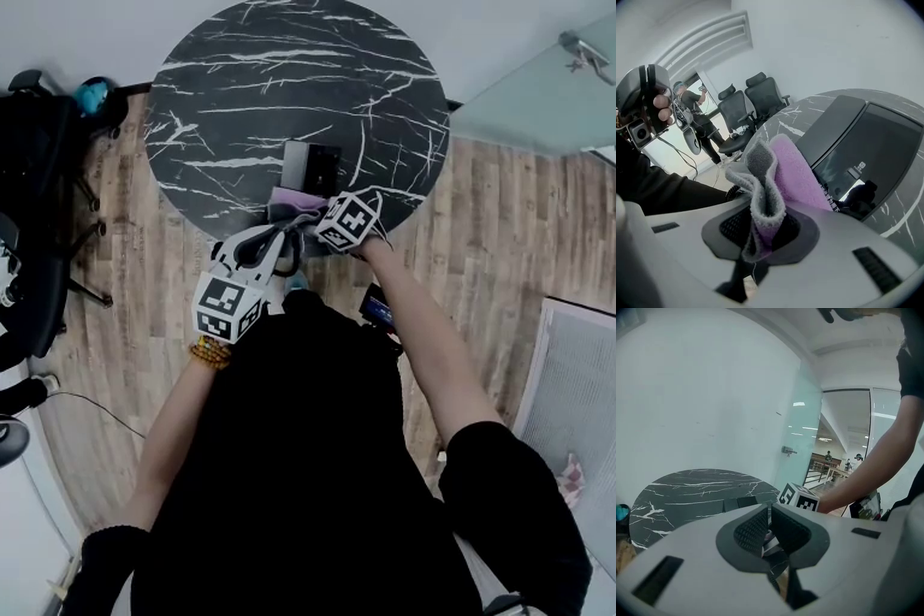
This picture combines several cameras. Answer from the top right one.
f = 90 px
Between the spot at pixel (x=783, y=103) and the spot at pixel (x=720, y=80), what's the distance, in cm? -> 109.8 cm.
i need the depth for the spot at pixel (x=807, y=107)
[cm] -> 36.4 cm.
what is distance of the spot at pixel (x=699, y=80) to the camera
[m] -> 1.113 m.
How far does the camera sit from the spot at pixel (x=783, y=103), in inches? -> 51.9 in.
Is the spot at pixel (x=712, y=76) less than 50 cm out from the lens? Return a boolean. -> False
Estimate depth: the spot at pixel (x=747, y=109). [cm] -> 140.7 cm.
